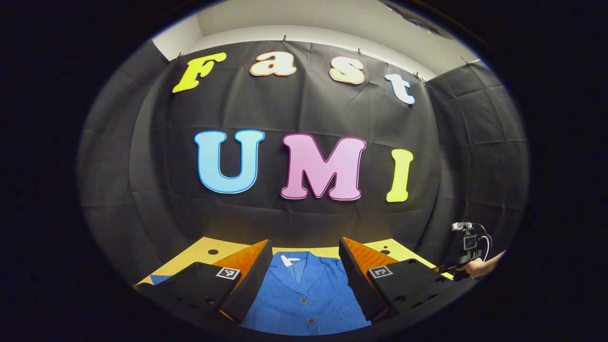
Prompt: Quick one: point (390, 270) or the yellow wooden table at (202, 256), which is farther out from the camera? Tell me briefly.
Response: The yellow wooden table at (202, 256) sits farther back.

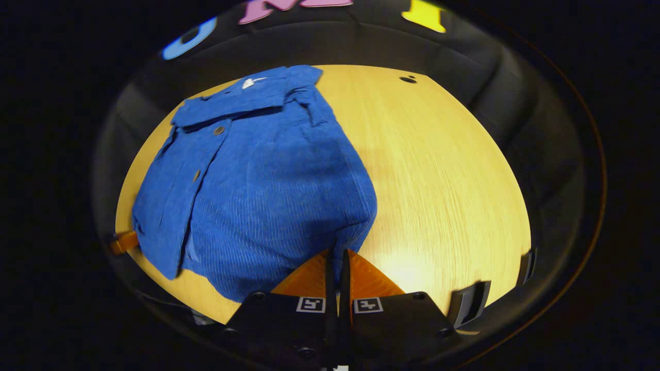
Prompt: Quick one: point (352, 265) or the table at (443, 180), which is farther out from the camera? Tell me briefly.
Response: The table at (443, 180) sits farther back.

